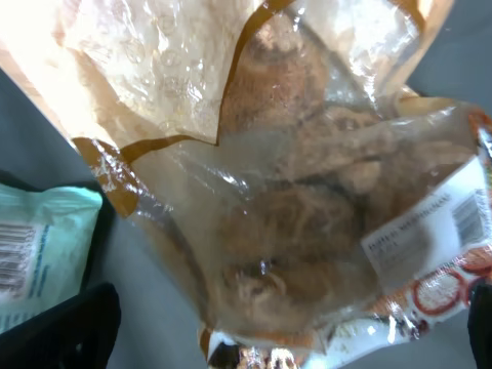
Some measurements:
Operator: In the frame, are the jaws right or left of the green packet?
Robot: right
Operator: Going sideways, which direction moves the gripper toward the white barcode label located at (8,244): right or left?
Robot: left
